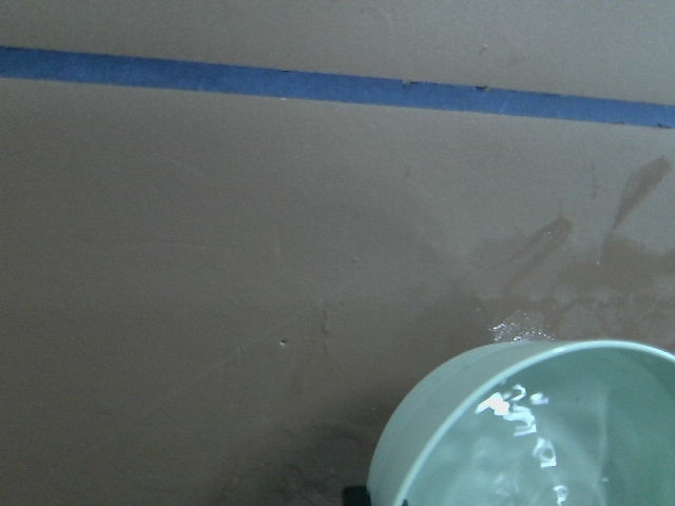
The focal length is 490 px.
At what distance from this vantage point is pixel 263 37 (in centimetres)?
17.0

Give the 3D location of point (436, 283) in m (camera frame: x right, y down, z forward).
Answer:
(0.039, 0.011, 0.195)

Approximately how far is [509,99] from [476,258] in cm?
6.4

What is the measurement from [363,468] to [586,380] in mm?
91

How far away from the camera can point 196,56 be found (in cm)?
16.6

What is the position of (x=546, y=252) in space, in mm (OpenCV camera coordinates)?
(87, -1, 205)

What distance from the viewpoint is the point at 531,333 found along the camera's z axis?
0.208 metres

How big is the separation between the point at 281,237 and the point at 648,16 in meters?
0.177

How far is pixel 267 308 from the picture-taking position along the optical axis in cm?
18.2

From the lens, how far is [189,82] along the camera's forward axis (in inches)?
6.57

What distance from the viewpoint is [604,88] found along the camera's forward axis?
20.1cm

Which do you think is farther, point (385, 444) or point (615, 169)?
point (615, 169)

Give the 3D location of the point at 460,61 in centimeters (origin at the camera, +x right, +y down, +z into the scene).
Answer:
(4.6, -7.4, 18.6)

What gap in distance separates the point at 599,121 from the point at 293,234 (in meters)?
0.135

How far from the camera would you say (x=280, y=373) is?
0.185 meters

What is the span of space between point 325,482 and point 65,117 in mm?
162

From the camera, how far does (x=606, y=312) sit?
21.5cm

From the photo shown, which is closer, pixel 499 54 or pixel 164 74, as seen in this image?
pixel 164 74

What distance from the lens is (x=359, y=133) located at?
182 mm

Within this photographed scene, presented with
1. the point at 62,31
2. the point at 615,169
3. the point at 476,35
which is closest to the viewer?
the point at 62,31

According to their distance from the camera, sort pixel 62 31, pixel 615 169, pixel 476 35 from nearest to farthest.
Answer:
pixel 62 31 < pixel 476 35 < pixel 615 169

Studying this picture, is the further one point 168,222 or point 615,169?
point 615,169
